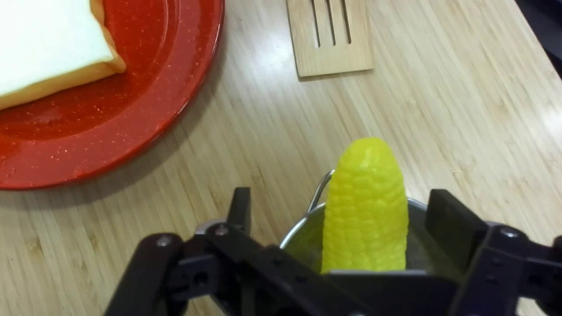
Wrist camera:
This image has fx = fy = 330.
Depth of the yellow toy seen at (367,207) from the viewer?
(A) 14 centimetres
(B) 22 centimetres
A
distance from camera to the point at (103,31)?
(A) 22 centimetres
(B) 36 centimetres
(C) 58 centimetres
A
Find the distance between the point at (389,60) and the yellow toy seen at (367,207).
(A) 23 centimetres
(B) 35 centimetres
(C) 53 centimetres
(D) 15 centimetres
D
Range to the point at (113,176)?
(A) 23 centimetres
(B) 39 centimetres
A
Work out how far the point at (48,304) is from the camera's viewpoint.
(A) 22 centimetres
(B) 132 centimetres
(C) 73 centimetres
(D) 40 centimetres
A
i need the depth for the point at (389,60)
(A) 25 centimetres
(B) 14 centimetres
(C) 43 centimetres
A
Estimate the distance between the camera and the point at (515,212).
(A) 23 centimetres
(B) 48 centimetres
A
